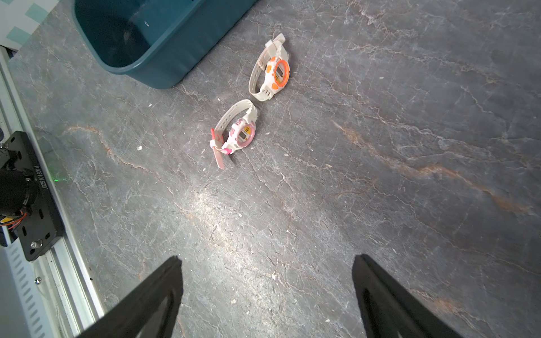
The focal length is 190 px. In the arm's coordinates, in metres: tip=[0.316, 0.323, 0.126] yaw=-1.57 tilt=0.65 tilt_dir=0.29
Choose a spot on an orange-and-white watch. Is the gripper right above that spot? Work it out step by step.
Orange-and-white watch: at (273, 72)
Going straight down, the gripper lands at: (289, 230)
Error right in the image ~ -0.013 m
Error up in the image ~ 0.155 m
Image right, in the arm's axes = (cos(yaw), sin(yaw)) = (cos(-1.57), sin(-1.57)) = (0.001, -1.000)
Image up, in the arm's axes = (-sin(yaw), cos(yaw)) = (1.000, 0.001)
Move = error right * image right + error up * image up = -0.013 * (0.001, -1.000) + 0.155 * (1.000, 0.001) = (0.155, 0.013) m
New position = tip + move = (0.316, 0.323) + (0.155, 0.013) = (0.471, 0.336) m
Distance to move = sqrt(0.155**2 + 0.013**2) = 0.156 m
Lined up (within 0.02 m)? 0.156 >= 0.02, so no
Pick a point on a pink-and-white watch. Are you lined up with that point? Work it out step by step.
Pink-and-white watch: at (238, 131)
Going straight down, the gripper lands at: (289, 230)
Error right in the image ~ -0.050 m
Error up in the image ~ 0.097 m
Image right, in the arm's axes = (cos(yaw), sin(yaw)) = (cos(-1.57), sin(-1.57)) = (0.001, -1.000)
Image up, in the arm's axes = (-sin(yaw), cos(yaw)) = (1.000, 0.001)
Move = error right * image right + error up * image up = -0.050 * (0.001, -1.000) + 0.097 * (1.000, 0.001) = (0.097, 0.050) m
New position = tip + move = (0.316, 0.323) + (0.097, 0.050) = (0.413, 0.373) m
Distance to move = sqrt(0.097**2 + 0.050**2) = 0.109 m
Lined up (within 0.02 m)? 0.109 >= 0.02, so no
